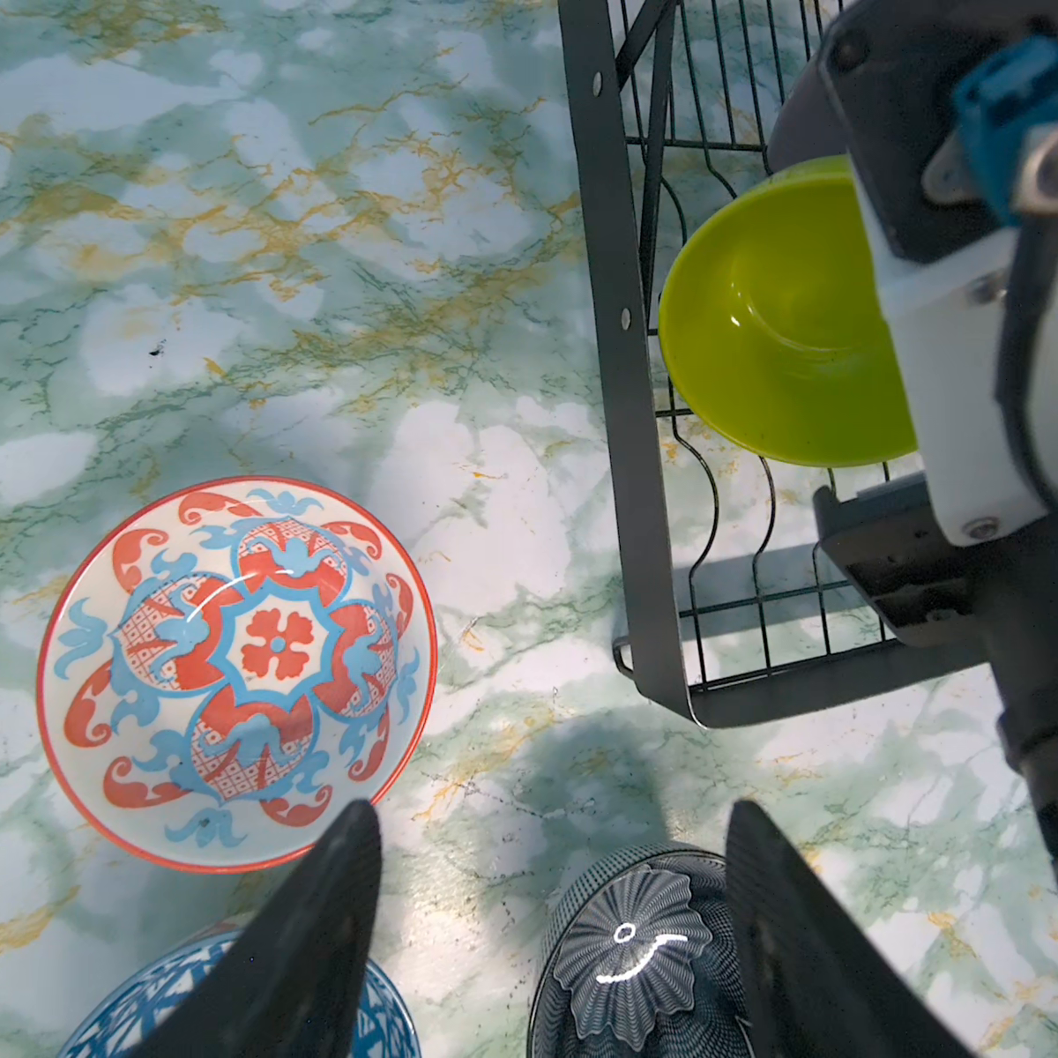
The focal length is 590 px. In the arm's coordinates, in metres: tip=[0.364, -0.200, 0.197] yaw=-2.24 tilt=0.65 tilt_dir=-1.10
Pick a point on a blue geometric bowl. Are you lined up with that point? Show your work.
Blue geometric bowl: at (140, 1004)
Where the gripper would land, going straight down: (434, 688)
Offset right in the image ≈ -0.090 m
Offset up in the image ≈ -0.086 m
Image right, in the arm's axes = (cos(yaw), sin(yaw)) = (cos(-2.24), sin(-2.24)) = (-0.620, -0.784)
Image up, in the arm's axes = (-sin(yaw), cos(yaw)) = (0.784, -0.620)
Move = offset right * image right + offset up * image up = -0.090 * (-0.620, -0.784) + (-0.086) * (0.784, -0.620) = (-0.012, 0.124) m
Target = tip + move = (0.364, -0.200) + (-0.012, 0.124) = (0.352, -0.076) m
Length of the move = sqrt((-0.012)^2 + 0.124^2) = 0.125 m
Lined up (within 0.02 m)? 0.125 >= 0.02, so no
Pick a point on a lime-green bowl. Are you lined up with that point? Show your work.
Lime-green bowl: at (775, 336)
Where the gripper would land, going straight down: (434, 688)
Offset right in the image ≈ 0.133 m
Offset up in the image ≈ 0.129 m
Image right, in the arm's axes = (cos(yaw), sin(yaw)) = (cos(-2.24), sin(-2.24)) = (-0.620, -0.784)
Image up, in the arm's axes = (-sin(yaw), cos(yaw)) = (0.784, -0.620)
Move = offset right * image right + offset up * image up = 0.133 * (-0.620, -0.784) + 0.129 * (0.784, -0.620) = (0.019, -0.184) m
Target = tip + move = (0.364, -0.200) + (0.019, -0.184) = (0.383, -0.384) m
Length of the move = sqrt(0.019^2 + (-0.184)^2) = 0.185 m
Lined up (within 0.02 m)? 0.185 >= 0.02, so no
